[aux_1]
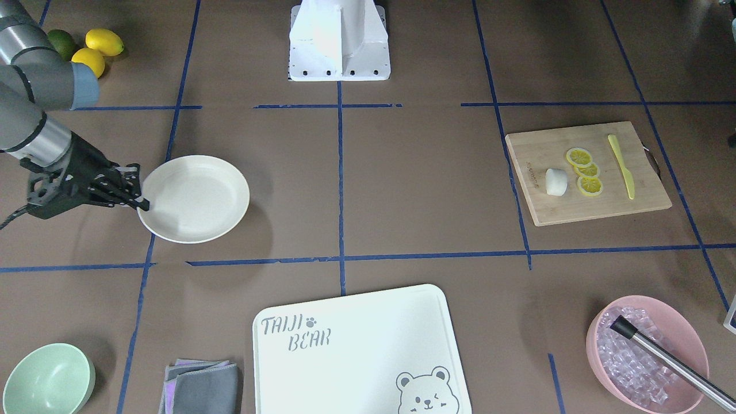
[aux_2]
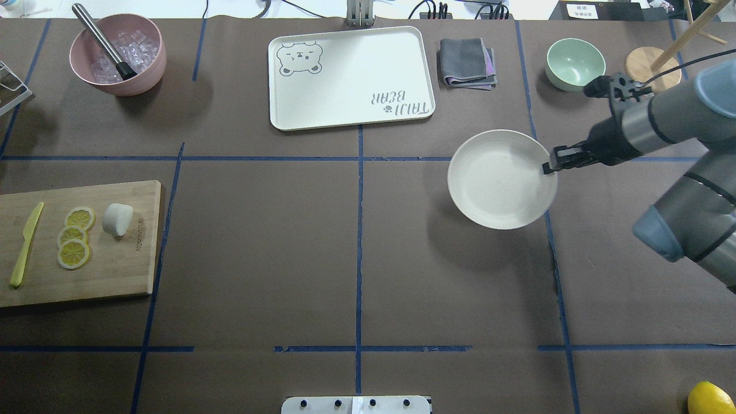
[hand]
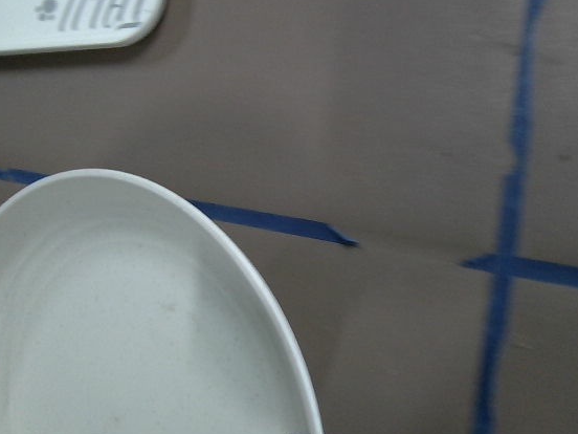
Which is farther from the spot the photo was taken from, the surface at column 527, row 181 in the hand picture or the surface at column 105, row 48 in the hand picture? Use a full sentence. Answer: Of the surface at column 527, row 181 in the hand picture and the surface at column 105, row 48 in the hand picture, the camera is farther from the surface at column 105, row 48 in the hand picture.
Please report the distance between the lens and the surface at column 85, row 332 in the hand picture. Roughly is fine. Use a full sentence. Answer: The estimated depth of the surface at column 85, row 332 in the hand picture from the camera is 21 cm.
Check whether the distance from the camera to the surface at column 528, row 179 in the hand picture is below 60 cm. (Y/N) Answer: Y
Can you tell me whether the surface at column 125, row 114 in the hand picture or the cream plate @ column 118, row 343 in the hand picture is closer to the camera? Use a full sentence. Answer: Checking the surface at column 125, row 114 in the hand picture against the cream plate @ column 118, row 343 in the hand picture, the one with less depth is the cream plate @ column 118, row 343 in the hand picture.
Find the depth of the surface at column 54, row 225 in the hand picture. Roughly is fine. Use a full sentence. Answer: The camera sees the surface at column 54, row 225 in the hand picture at a depth of 20 cm.
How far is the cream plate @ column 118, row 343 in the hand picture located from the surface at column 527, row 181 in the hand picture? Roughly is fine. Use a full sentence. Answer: distance from the cream plate @ column 118, row 343 in the hand picture to the surface at column 527, row 181 in the hand picture is roughly 21 cm
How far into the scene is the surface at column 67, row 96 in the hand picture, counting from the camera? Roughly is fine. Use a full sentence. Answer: The range from the camera to the surface at column 67, row 96 in the hand picture is 34 cm.
